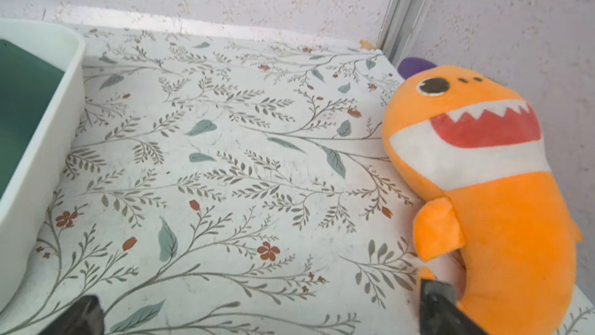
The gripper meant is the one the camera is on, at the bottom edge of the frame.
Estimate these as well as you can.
- Determine whether the orange plush toy at column 495, row 205 is positioned to the right of the gripper in the frame. Return a boolean.
- true
- what sideways move puts the gripper in line with the white bin at column 38, row 205, in centimetres?
- left: 13.7 centimetres
- If we only count the gripper's forward direction, how far is the orange plush toy at column 495, row 205 from the fingertips, in centimetres?
- 10.9 centimetres
